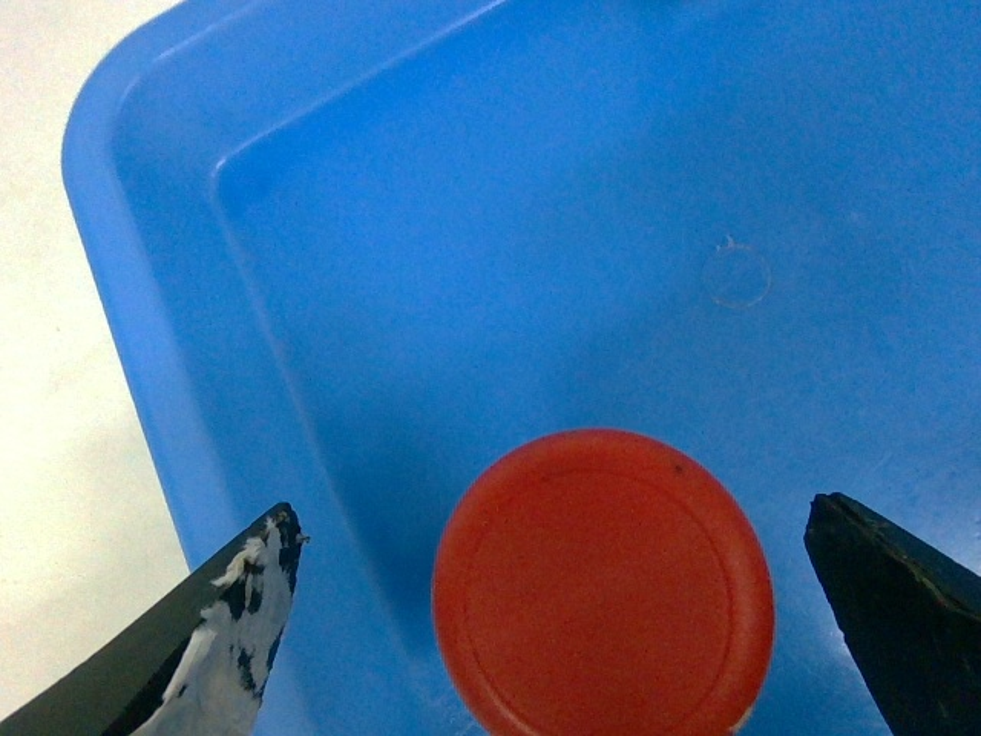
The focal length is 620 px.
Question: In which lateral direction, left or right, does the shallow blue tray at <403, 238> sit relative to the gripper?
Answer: Left

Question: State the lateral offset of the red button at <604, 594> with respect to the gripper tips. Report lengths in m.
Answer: 0.002 m right

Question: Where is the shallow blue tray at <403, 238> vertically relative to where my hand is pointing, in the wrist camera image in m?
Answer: 0.019 m up

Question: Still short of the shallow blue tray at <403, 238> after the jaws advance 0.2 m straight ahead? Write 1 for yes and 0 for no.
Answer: 0

